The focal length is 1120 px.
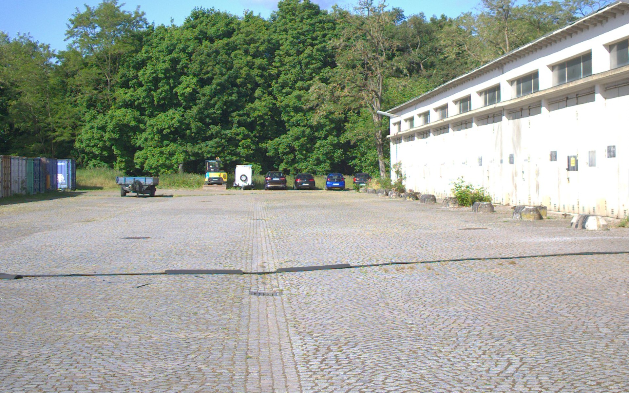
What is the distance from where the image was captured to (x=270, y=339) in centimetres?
1073

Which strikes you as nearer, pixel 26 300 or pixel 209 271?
pixel 26 300

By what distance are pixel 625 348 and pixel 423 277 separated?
22.1 ft

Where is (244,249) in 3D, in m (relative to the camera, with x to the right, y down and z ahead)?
(-1.34, 1.13, 22.29)

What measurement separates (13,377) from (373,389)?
2699mm

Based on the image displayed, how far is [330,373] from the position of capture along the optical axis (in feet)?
28.4

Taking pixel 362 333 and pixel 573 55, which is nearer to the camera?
pixel 362 333

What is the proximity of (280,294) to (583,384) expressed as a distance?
8.04 metres

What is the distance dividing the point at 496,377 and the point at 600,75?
24.3 m

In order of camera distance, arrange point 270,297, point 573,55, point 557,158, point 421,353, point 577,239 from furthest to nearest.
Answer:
point 557,158 → point 573,55 → point 577,239 → point 270,297 → point 421,353

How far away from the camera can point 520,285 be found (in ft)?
47.2

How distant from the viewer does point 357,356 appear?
944 centimetres

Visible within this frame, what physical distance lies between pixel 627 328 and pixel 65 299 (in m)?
6.82

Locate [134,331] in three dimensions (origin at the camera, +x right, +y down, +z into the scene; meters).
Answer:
(-1.76, 1.36, 11.05)

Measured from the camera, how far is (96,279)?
638 inches

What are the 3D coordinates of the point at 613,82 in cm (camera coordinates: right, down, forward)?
(839, -304, 3131)

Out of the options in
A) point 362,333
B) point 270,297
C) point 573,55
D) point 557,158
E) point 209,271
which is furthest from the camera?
point 557,158

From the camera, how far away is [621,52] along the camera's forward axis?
31.0 meters

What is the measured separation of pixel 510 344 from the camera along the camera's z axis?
9712mm

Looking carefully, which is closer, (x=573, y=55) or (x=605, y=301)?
(x=605, y=301)

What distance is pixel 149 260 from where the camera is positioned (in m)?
19.4

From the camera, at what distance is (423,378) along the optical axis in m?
8.39

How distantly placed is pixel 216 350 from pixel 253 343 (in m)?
0.65
